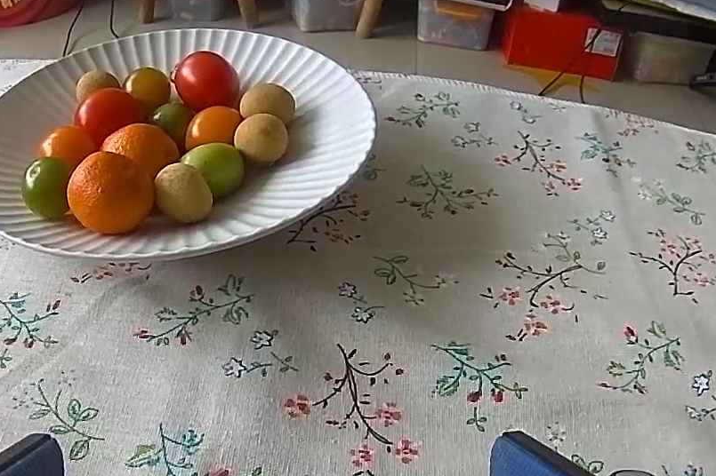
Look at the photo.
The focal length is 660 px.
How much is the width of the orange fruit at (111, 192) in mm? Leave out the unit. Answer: 33
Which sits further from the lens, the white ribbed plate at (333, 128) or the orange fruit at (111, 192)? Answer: white ribbed plate
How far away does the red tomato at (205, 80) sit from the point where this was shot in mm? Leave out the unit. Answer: 336
